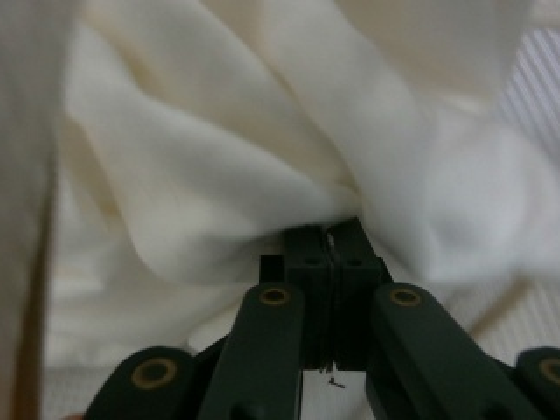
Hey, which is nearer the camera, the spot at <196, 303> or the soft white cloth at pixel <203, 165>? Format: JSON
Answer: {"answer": "soft white cloth at pixel <203, 165>"}
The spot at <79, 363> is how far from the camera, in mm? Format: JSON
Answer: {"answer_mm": 123}
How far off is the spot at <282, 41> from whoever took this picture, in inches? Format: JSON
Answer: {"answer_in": 4}
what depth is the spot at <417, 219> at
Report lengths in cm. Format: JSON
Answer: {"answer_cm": 10}
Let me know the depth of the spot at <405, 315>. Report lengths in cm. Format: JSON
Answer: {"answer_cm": 7}
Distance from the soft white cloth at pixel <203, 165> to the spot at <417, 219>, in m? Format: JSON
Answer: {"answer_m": 0.06}
